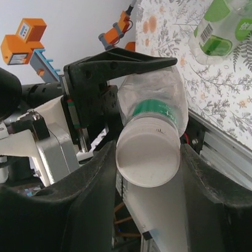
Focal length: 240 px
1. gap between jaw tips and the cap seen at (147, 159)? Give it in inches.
0.5 inches
